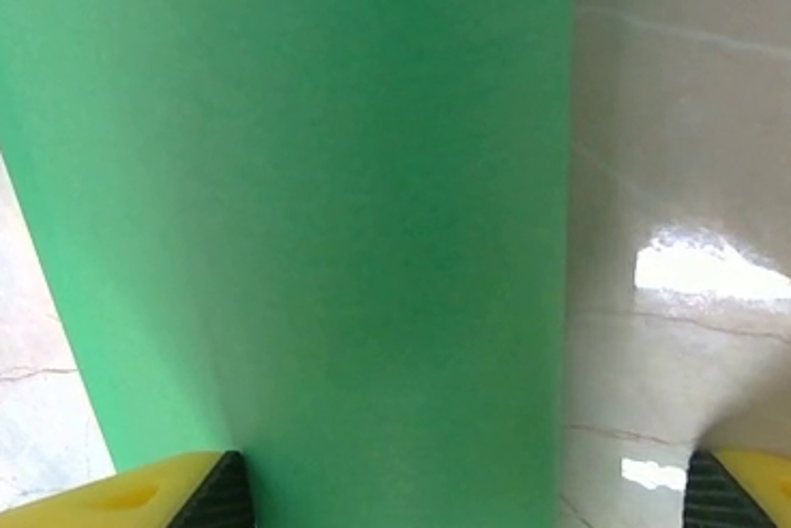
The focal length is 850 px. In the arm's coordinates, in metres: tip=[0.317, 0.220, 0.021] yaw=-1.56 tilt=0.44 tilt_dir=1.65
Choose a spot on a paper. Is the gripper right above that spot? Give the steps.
Paper: pixel (273, 86)
Going straight down, the gripper lands at: (471, 488)
Offset right in the image ≈ -0.019 m
Offset up in the image ≈ 0.046 m
Image right, in the arm's axes = (cos(yaw), sin(yaw)) = (cos(-1.56), sin(-1.56)) = (0.011, -1.000)
Image up, in the arm's axes = (-sin(yaw), cos(yaw)) = (1.000, 0.011)
Move = offset right · image right + offset up · image up = -0.019 · (0.011, -1.000) + 0.046 · (1.000, 0.011) = (0.046, 0.020) m
Target = tip + move = (0.317, 0.220) + (0.046, 0.020) = (0.363, 0.240) m
Length of the move = √(0.046² + 0.020²) = 0.050 m
Lined up (within 0.02 m)? 0.050 ≥ 0.02, so no
